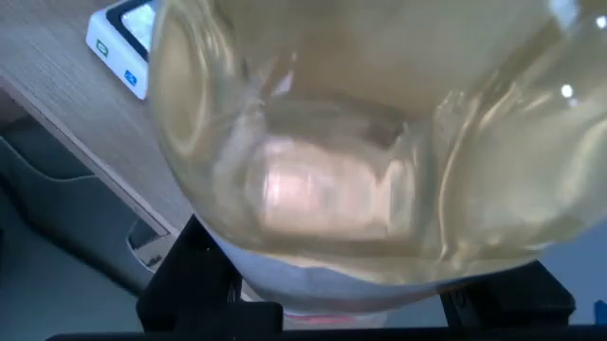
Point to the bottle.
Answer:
(380, 142)

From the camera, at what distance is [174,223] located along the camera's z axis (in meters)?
0.392

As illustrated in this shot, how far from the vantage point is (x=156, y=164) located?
0.397 meters
